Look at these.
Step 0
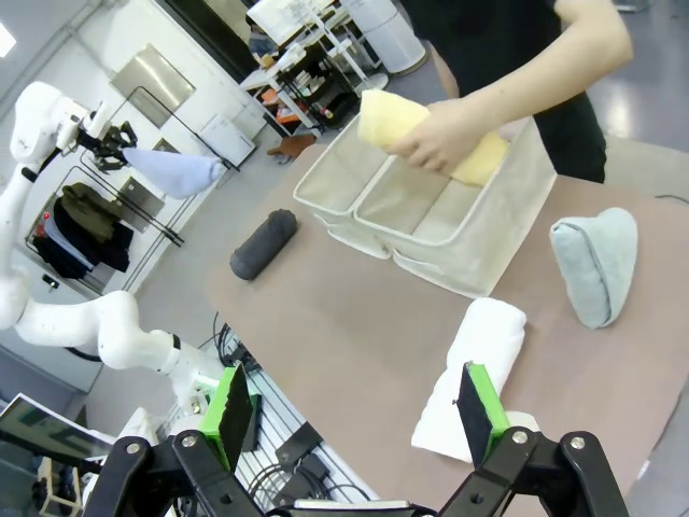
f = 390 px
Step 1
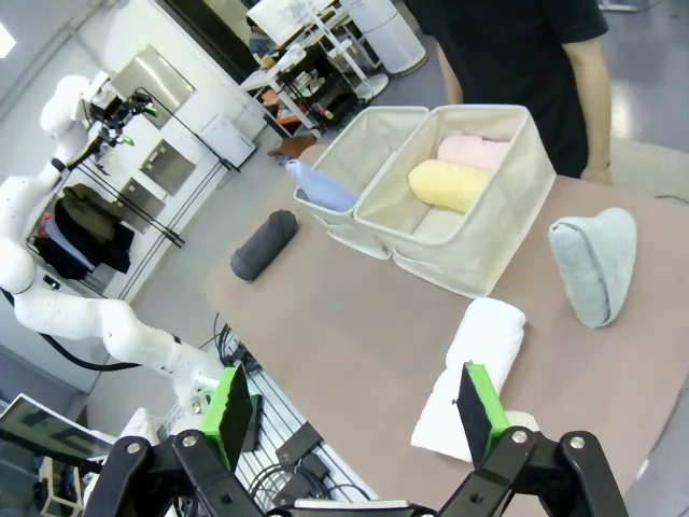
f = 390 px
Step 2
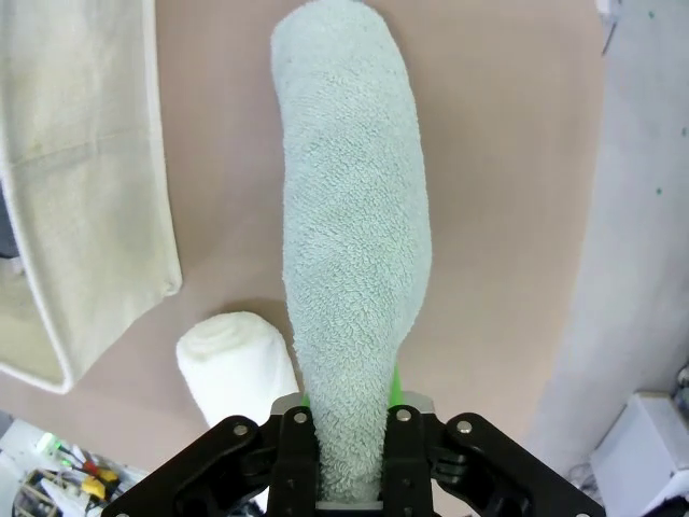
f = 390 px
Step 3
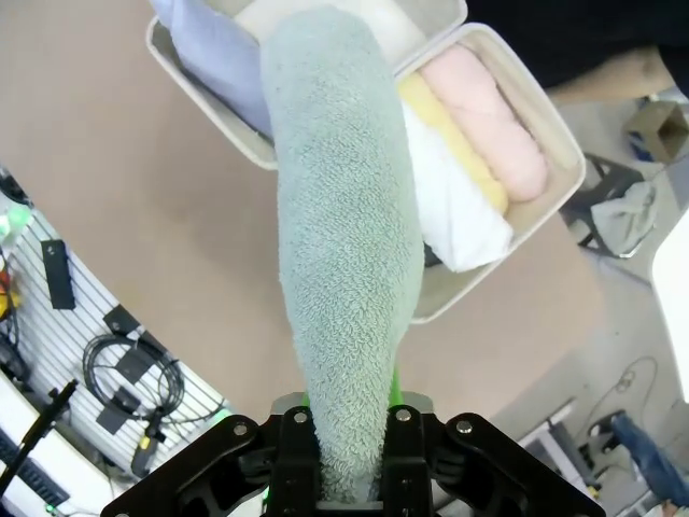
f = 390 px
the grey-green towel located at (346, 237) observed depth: 0.12 meters
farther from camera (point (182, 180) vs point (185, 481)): point (182, 180)
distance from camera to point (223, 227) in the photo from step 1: 3.57 meters
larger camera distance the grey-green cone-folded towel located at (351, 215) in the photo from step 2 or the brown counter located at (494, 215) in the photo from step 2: the brown counter
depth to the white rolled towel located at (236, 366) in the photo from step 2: 0.27 meters
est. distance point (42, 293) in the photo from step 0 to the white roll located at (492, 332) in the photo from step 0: 4.58 meters
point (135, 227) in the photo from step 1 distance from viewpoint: 3.90 meters
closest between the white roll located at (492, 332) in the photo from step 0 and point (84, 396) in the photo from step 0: the white roll located at (492, 332) in the photo from step 0
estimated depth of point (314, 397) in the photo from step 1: 0.67 meters
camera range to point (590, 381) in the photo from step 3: 1.84 meters
